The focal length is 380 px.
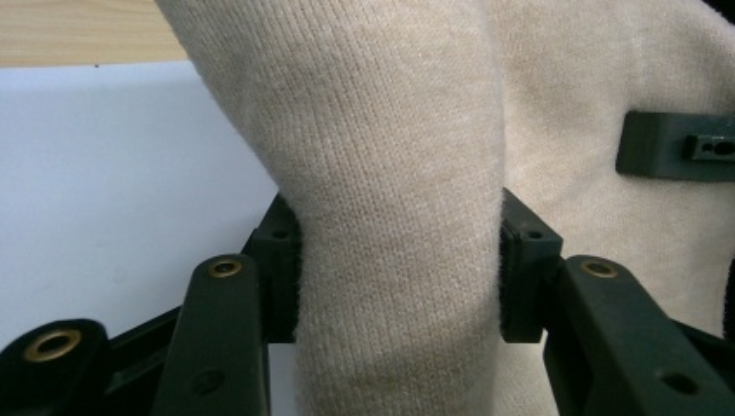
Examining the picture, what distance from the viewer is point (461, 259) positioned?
0.076 meters

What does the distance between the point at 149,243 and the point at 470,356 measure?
184mm

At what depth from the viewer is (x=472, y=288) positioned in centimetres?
7.6

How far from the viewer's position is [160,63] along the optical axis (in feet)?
0.853

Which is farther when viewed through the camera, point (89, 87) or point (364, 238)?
point (89, 87)

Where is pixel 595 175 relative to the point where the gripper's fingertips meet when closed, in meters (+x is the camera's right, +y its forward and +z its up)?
(0.081, 0.036, 0.019)

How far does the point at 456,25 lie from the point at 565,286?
2.23 inches

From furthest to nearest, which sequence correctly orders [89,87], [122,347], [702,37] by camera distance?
[89,87]
[702,37]
[122,347]

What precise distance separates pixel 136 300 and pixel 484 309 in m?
0.175

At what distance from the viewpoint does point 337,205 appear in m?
0.074

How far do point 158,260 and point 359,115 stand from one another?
6.76 inches

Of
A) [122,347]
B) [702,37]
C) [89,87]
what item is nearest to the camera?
[122,347]

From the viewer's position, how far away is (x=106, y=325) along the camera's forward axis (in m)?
0.173

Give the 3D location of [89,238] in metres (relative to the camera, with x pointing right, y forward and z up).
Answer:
(-0.140, 0.188, -0.016)

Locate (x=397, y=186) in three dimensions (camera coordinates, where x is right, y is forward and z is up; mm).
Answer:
(6, 72, 4)

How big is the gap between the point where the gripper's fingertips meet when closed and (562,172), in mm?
72

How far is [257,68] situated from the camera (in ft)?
0.236

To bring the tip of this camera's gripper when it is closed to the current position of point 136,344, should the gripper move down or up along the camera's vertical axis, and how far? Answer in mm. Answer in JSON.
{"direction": "down", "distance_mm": 17}

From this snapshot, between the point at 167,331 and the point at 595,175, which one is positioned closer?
the point at 167,331

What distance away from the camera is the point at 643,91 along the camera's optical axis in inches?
5.72

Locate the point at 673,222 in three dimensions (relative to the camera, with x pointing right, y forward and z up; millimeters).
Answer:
(133, 161, -7)

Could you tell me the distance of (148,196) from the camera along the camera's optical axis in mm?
210

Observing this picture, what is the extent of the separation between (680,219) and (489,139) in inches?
5.41

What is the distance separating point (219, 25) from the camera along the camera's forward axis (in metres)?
0.072

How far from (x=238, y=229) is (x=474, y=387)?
0.589 feet

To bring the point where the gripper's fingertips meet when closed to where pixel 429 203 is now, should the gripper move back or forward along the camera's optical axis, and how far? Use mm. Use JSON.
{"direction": "back", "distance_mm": 39}

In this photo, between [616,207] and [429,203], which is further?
[616,207]
